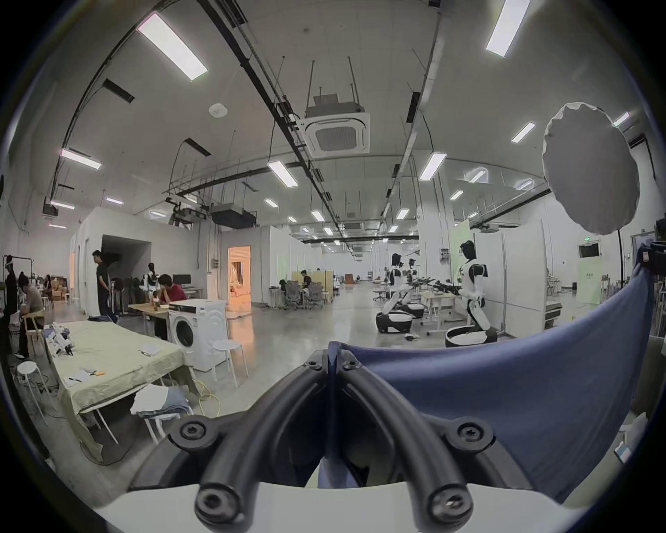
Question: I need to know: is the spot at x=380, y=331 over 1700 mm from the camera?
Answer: yes

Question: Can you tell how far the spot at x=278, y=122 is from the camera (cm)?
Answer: approx. 255.7 cm

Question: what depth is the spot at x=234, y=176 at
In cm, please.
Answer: approx. 426.8 cm

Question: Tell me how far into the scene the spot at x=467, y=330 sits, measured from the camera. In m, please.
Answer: approx. 2.247 m

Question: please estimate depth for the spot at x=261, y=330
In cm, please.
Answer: approx. 417.7 cm

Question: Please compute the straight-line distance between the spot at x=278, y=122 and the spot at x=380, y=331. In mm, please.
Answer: approx. 4264 mm

